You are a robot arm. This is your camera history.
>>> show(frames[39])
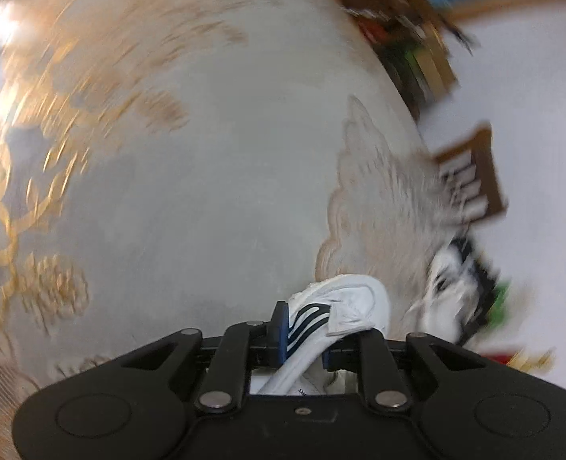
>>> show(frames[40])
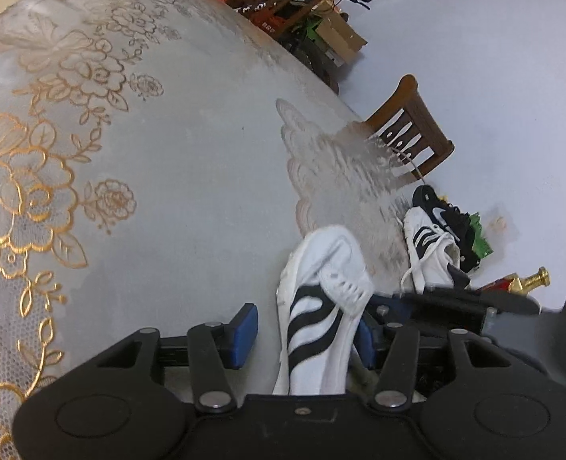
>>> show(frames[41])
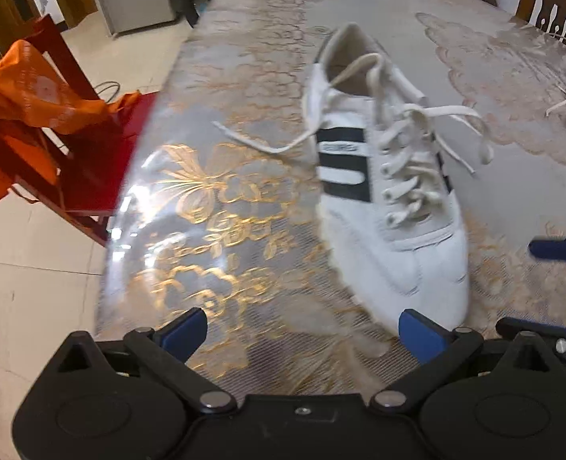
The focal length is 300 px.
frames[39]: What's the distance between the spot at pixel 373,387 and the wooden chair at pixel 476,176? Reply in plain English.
~100.1 centimeters
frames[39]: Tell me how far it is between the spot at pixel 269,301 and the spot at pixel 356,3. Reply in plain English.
Close to 144.2 centimeters.
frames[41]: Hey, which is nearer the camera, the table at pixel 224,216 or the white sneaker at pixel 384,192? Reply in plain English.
The white sneaker is closest.
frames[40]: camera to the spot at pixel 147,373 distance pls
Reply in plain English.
It's roughly 6.6 centimeters from the lens.
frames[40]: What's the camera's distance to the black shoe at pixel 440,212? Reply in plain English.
It's roughly 63.3 centimeters from the lens.
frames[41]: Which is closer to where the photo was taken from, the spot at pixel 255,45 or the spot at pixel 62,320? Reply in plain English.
It's the spot at pixel 255,45.
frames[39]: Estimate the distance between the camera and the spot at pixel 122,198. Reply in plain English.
Approximately 13.2 centimeters.
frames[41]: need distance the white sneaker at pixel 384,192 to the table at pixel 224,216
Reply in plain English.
About 11.5 centimeters.
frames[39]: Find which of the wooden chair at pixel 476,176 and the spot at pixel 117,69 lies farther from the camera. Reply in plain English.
The wooden chair at pixel 476,176 is farther.
